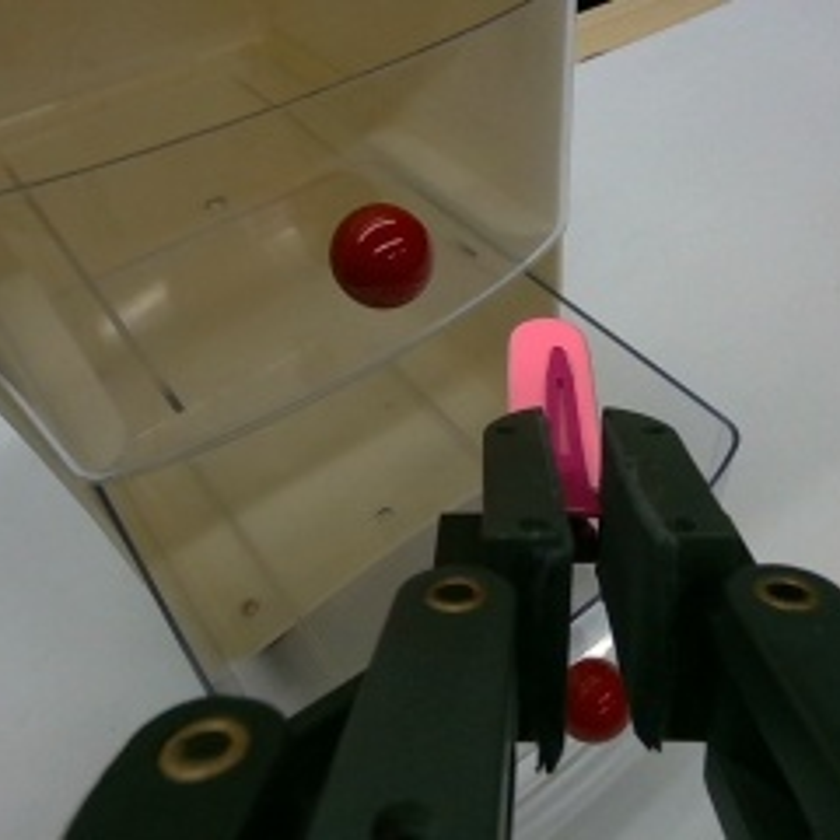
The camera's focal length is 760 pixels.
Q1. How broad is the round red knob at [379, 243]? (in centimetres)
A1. around 1.7 cm

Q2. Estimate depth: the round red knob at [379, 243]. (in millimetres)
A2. around 123 mm

